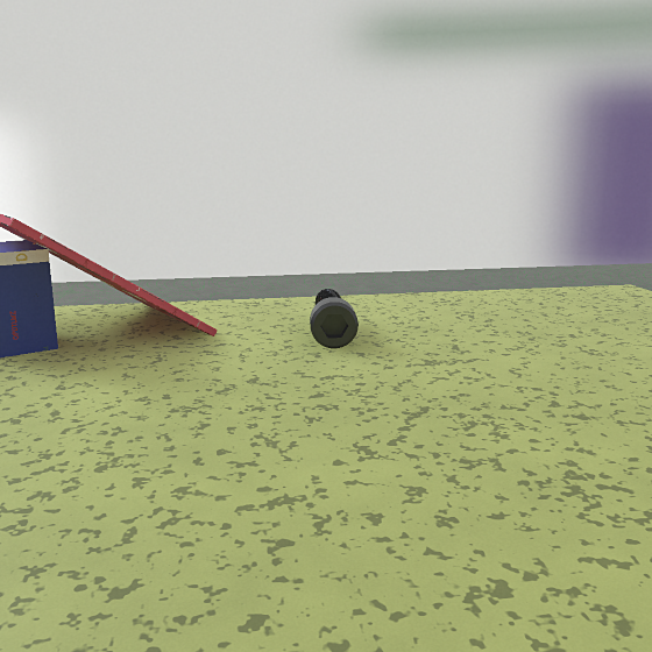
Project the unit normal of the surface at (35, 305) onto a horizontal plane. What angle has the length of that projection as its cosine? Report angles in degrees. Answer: 0°.
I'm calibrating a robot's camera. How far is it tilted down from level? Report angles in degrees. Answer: 14°.
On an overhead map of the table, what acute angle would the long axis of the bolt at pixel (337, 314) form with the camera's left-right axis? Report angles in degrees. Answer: 87°.
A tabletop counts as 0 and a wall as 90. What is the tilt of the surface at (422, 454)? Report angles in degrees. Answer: 0°.
